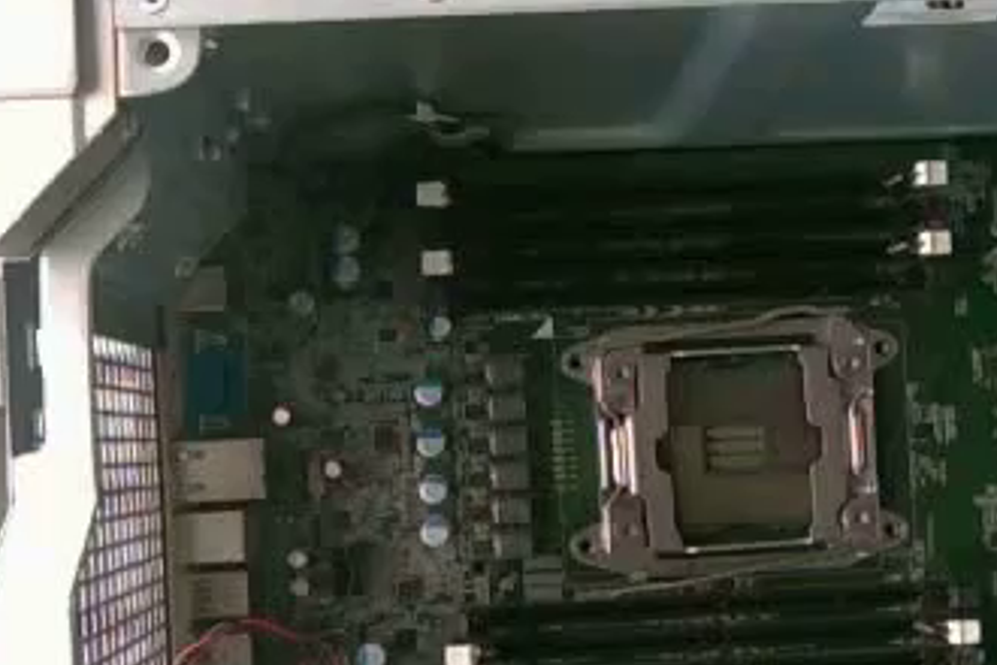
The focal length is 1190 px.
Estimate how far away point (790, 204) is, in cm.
36.3
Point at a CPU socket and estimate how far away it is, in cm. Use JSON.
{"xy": [735, 424], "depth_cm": 36.1}
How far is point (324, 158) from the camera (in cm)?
34.6
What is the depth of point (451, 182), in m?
0.356
